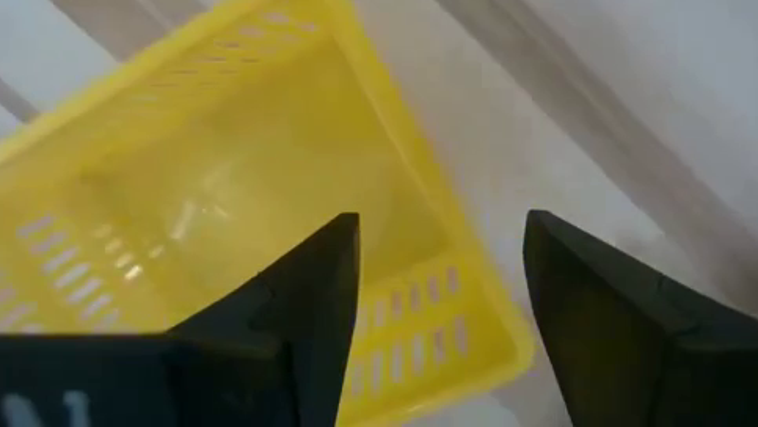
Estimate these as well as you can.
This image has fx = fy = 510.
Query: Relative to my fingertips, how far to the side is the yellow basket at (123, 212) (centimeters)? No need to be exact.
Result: left by 12 cm
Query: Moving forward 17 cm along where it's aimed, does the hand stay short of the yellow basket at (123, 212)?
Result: no
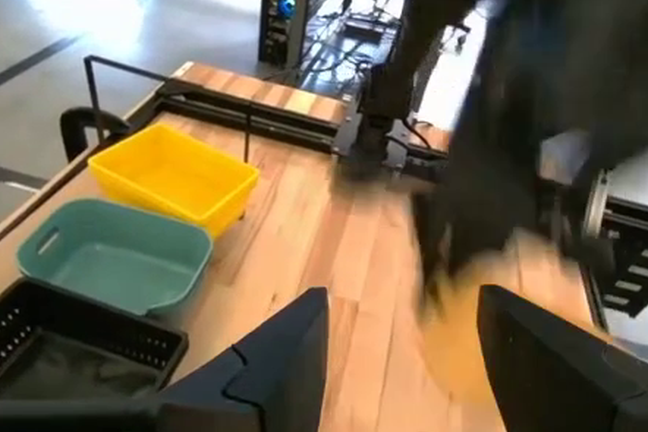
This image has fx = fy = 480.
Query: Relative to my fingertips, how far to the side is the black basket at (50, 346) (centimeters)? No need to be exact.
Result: left by 30 cm
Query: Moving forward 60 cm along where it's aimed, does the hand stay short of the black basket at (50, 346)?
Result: no
